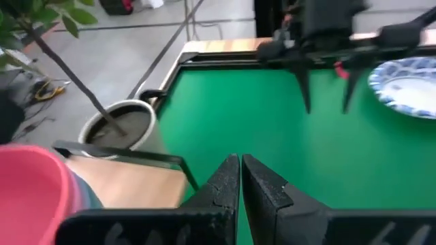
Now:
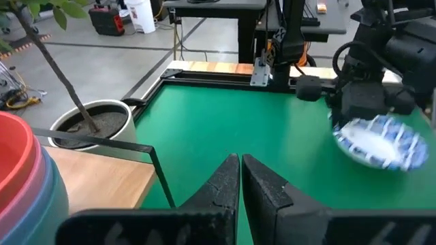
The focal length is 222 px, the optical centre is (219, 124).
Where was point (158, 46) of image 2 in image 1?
[168, 21]
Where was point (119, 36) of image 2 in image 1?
[128, 14]
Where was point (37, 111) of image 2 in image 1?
[64, 101]
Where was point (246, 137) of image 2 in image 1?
[272, 123]
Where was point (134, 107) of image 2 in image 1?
[155, 98]
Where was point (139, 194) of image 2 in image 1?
[174, 205]
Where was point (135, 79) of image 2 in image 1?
[150, 59]
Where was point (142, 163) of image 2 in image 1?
[172, 171]
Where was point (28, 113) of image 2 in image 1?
[56, 103]
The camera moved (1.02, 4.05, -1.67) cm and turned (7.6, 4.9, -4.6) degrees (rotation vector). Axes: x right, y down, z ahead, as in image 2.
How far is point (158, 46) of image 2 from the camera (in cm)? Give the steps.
Same point in image 1: (168, 21)
Lens distortion: small
Corrected for the turn = (168, 21) rotated by (-7.6, -4.9, 4.6) degrees = (158, 49)
Shift in y = 49 - 46 = 3 px, too small to triangulate
Depth ≈ 325.4 cm
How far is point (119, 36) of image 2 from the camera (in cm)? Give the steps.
Same point in image 1: (128, 14)
Lens distortion: small
Corrected for the turn = (128, 14) rotated by (-7.6, -4.9, 4.6) degrees = (119, 38)
Shift in y = 38 - 36 = 2 px, too small to triangulate
Depth ≈ 366.2 cm
